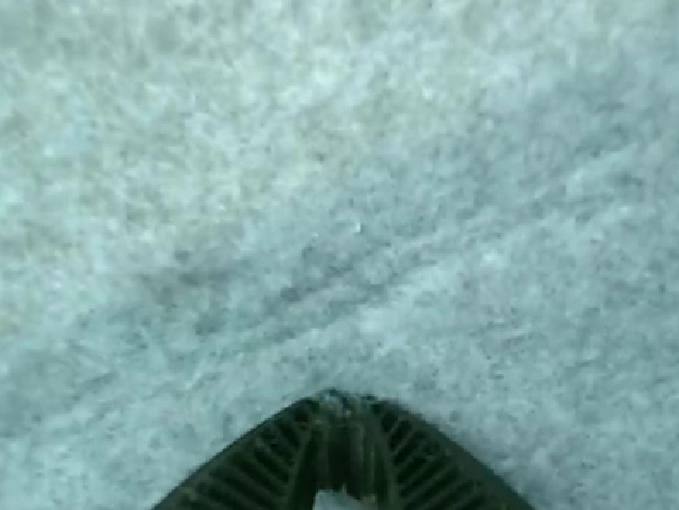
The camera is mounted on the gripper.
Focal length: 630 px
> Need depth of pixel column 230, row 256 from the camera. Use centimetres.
It's 11.3 centimetres away.
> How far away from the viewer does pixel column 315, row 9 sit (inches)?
Somewhere near 4.1 inches.
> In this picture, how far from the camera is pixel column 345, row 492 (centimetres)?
Pixel column 345, row 492 sits about 11.4 centimetres away.
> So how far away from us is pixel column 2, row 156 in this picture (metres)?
That's 0.116 metres.
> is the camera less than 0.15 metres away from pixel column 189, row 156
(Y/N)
Y.
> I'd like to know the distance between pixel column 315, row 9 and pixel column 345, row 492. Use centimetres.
About 8.2 centimetres apart.
